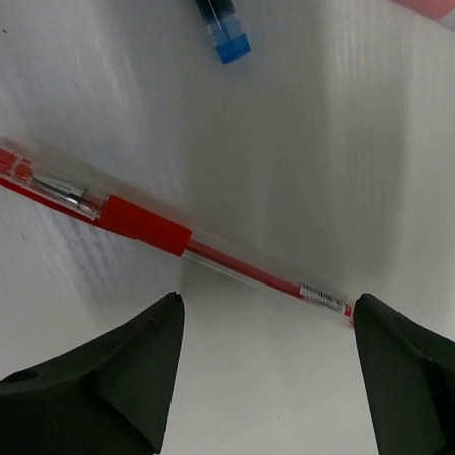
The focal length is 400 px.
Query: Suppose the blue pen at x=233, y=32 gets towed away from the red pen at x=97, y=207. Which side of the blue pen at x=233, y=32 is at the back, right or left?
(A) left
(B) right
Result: (A) left
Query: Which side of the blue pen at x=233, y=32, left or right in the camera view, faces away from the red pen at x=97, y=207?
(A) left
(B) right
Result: (B) right
